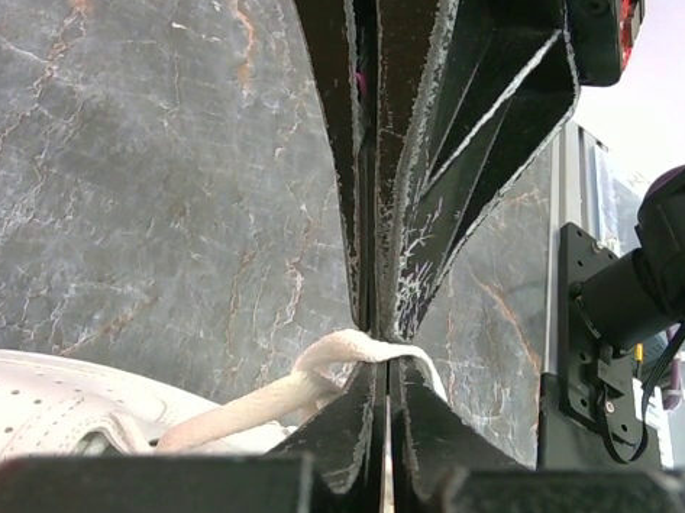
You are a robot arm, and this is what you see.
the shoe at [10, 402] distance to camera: 0.157m
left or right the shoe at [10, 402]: left
